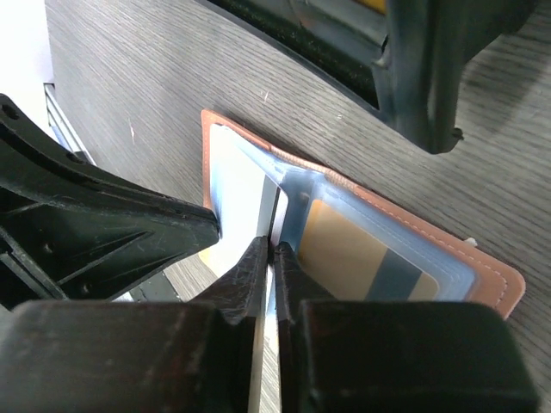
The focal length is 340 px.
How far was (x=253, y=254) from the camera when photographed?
0.120 meters

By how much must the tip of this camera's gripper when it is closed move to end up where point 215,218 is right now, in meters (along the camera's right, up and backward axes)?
(-0.032, 0.011, -0.043)

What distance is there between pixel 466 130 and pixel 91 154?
1.426ft

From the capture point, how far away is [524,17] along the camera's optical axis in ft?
0.249

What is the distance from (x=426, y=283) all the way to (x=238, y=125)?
114 millimetres

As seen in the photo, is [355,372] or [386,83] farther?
[386,83]

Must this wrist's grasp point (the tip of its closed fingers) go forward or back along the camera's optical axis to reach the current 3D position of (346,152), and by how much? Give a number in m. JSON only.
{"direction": "back", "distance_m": 0.024}

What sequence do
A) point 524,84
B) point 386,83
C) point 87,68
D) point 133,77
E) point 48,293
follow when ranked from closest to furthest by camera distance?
1. point 386,83
2. point 524,84
3. point 48,293
4. point 133,77
5. point 87,68

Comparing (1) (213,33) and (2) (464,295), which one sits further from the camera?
(1) (213,33)

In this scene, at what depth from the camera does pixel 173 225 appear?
0.568 feet

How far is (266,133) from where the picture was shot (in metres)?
0.158

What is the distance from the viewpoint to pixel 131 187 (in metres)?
0.174

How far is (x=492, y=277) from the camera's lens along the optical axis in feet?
0.301

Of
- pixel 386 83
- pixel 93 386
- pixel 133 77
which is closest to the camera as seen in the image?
pixel 93 386

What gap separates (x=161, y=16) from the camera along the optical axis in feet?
0.695

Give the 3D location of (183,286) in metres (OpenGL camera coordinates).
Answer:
(-0.076, -0.065, -0.275)

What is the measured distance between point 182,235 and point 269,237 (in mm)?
55

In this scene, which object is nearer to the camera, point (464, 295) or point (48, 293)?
point (464, 295)

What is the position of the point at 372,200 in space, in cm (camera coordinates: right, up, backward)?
(3.4, 0.2, -11.9)

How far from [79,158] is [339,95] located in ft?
0.436

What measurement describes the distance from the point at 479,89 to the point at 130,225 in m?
0.152

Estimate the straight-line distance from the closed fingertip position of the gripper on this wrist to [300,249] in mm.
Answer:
14

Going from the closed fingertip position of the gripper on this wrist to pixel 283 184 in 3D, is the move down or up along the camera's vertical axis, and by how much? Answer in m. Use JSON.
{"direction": "up", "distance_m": 0.027}

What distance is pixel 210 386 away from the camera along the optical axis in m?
0.038

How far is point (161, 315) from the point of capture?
34 millimetres

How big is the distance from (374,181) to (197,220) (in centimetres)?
10.0

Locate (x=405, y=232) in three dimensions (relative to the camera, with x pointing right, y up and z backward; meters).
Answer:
(0.041, -0.009, -0.108)
